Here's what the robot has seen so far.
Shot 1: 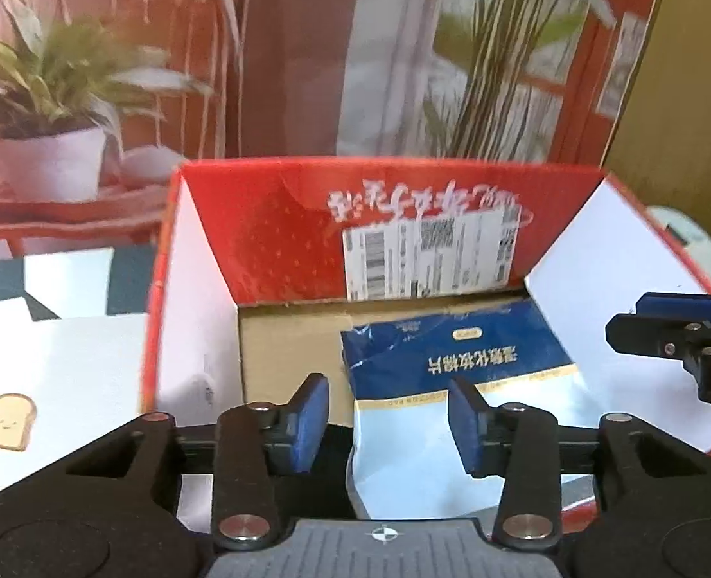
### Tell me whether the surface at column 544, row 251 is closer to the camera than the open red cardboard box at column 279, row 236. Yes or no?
no

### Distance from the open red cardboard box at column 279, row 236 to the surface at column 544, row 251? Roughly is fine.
roughly 20 cm

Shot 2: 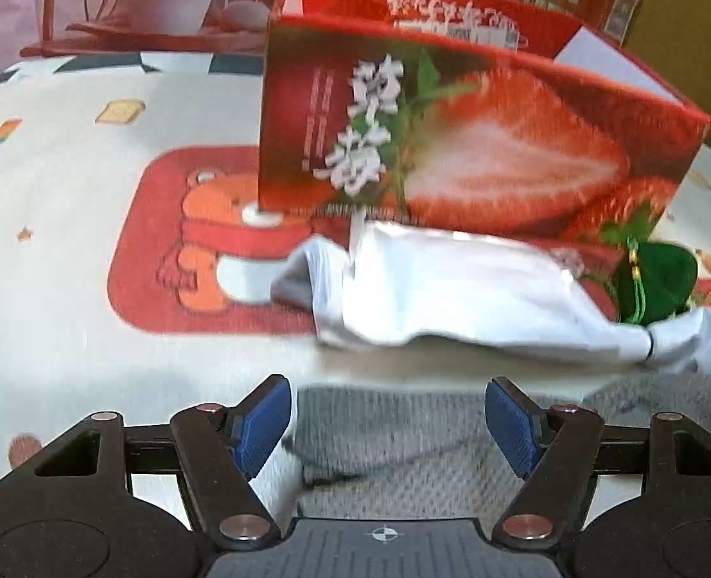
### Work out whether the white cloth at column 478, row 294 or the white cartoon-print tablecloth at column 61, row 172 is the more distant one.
the white cartoon-print tablecloth

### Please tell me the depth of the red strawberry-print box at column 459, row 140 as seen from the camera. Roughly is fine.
roughly 26 cm

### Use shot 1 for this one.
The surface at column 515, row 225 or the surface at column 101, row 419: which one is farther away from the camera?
the surface at column 515, row 225

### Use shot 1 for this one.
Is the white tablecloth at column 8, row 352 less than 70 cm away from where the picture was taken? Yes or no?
yes

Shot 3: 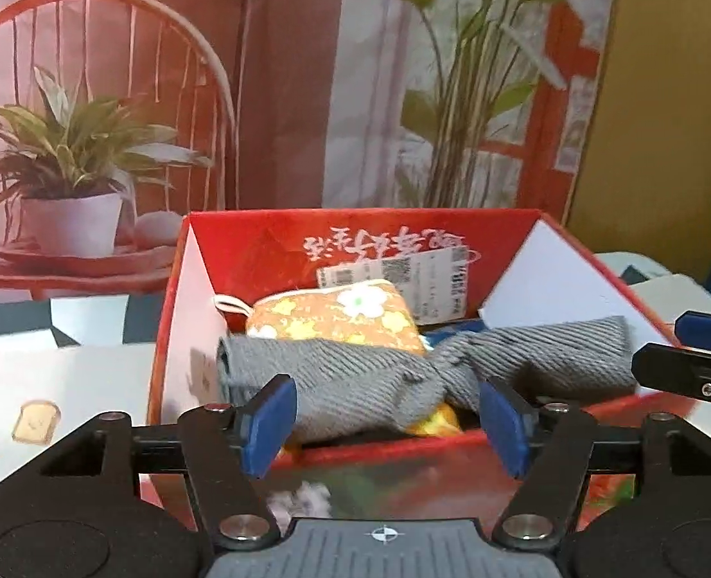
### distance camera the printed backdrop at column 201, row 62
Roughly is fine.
roughly 47 cm

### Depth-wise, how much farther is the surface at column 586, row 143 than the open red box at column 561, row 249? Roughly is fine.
roughly 27 cm

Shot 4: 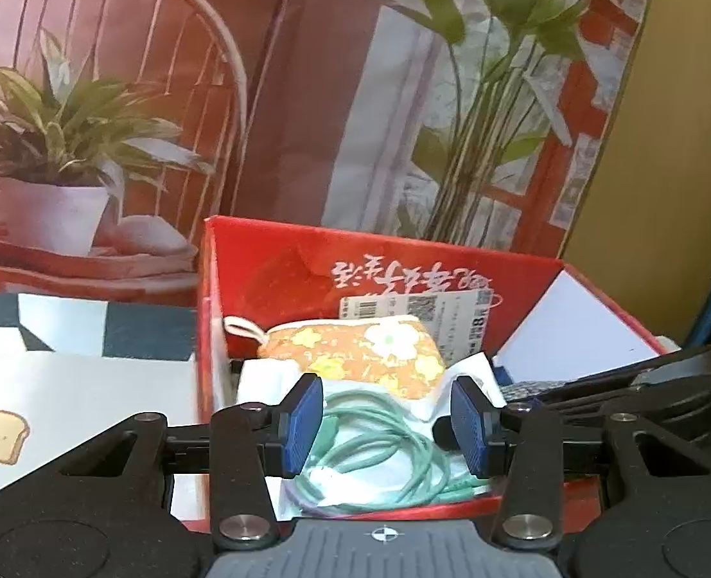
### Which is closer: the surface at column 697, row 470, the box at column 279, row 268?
the surface at column 697, row 470

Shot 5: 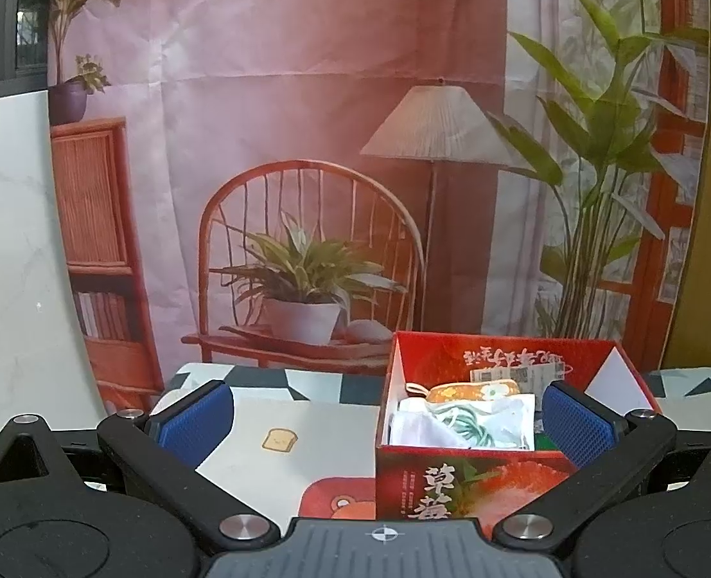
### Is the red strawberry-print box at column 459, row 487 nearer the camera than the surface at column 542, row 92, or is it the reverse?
the red strawberry-print box at column 459, row 487

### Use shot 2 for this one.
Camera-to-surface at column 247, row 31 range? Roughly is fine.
roughly 59 cm

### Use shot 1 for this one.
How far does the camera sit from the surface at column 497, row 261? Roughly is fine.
roughly 35 cm

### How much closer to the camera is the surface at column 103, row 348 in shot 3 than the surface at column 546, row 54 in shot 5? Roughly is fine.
26 cm

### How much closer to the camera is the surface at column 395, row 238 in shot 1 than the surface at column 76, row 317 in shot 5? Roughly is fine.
78 cm

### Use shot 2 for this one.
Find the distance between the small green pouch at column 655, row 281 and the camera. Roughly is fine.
roughly 25 cm

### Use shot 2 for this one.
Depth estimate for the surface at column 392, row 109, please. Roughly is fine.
roughly 25 cm

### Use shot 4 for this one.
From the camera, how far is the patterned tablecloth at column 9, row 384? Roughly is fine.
roughly 31 cm

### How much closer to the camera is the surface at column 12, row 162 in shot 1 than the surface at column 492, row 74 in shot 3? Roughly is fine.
14 cm

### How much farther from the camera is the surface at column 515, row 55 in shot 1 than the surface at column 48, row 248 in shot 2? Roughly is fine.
23 cm

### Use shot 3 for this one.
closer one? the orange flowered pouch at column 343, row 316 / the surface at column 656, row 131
the orange flowered pouch at column 343, row 316

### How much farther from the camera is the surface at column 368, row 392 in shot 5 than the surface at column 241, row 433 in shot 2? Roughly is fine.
65 cm

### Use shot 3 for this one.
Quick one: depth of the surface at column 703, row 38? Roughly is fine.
roughly 48 cm

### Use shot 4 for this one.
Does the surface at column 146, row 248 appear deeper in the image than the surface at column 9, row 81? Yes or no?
yes

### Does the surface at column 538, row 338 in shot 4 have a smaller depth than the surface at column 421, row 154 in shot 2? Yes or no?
no

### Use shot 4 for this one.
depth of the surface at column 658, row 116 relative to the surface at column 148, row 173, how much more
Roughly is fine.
roughly 8 cm

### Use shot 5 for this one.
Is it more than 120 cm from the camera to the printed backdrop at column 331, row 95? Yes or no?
no

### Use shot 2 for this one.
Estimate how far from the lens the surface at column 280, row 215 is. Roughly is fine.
roughly 30 cm

